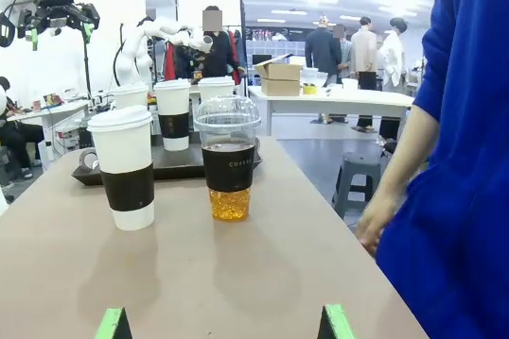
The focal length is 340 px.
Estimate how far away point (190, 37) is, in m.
2.419
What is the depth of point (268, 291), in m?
0.360
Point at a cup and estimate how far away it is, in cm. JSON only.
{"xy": [120, 129], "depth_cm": 40.9}
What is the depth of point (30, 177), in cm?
326.6
